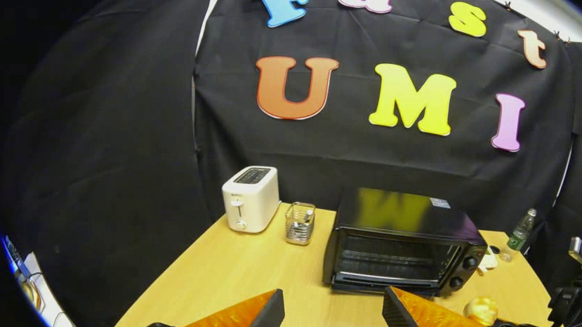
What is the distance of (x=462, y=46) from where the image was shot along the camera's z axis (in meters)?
0.606

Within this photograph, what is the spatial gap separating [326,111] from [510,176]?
0.837m

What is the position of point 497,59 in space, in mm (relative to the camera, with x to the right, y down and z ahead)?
(789, -571, 536)

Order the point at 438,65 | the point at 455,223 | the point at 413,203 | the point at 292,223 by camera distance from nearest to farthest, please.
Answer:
the point at 455,223 → the point at 413,203 → the point at 292,223 → the point at 438,65

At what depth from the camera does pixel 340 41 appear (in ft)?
2.418

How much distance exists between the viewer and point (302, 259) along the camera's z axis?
0.507m

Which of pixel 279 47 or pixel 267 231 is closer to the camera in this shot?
pixel 267 231

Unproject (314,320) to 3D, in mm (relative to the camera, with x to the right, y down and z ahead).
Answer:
(27, 331, 324)

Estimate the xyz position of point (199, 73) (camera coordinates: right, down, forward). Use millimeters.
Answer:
(-389, -424, 796)

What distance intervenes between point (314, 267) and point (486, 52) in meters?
1.121

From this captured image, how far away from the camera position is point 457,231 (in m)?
0.324

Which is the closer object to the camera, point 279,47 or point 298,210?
point 298,210

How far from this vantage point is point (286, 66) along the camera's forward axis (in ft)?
2.573

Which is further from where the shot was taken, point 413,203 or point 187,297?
point 413,203

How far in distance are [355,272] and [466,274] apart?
247mm

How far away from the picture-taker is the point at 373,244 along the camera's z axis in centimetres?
45.7

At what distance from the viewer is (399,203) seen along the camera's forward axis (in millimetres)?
445

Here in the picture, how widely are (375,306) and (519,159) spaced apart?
2.962 feet

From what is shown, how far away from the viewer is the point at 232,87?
31.82 inches

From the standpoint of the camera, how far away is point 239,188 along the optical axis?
1.905 ft

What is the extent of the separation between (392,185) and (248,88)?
694mm

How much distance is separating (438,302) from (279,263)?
394 mm

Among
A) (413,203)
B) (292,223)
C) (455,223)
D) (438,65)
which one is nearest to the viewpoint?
(455,223)
